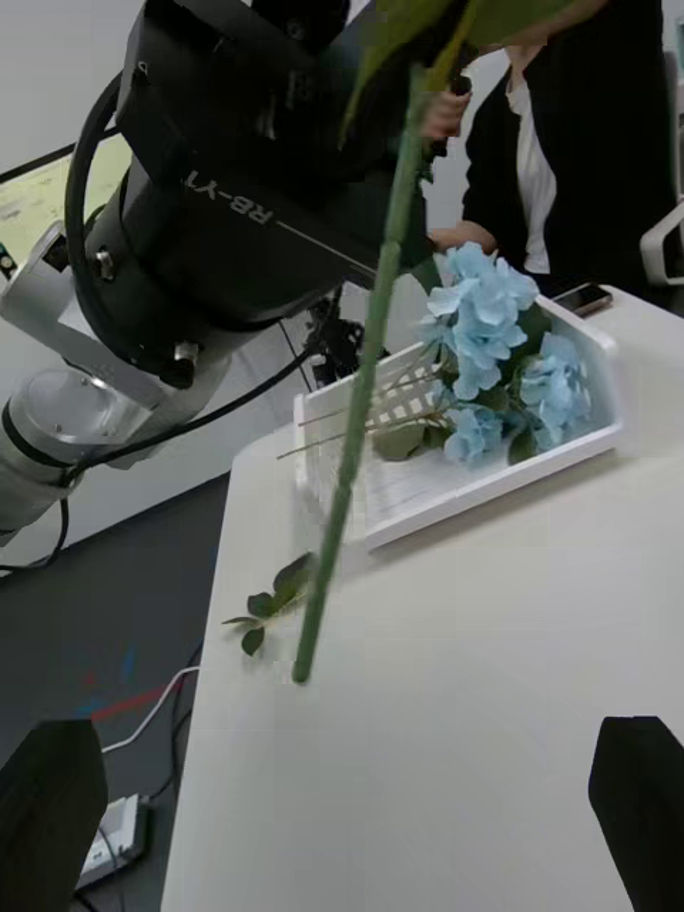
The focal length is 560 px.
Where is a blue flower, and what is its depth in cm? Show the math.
Pixel: (476, 432)
Edges: (473, 406), (473, 460)
Apparent span = 460 - 406 = 54 px
Real span ≈ 6.6 cm
Distance from the camera = focal length · real span / apparent span = 560 · 6.6 / 54 = 68.4 cm
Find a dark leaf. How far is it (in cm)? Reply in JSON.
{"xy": [252, 641], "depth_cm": 60.1}
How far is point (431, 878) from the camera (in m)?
0.369
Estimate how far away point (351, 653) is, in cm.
55.4
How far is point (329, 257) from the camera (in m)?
0.198
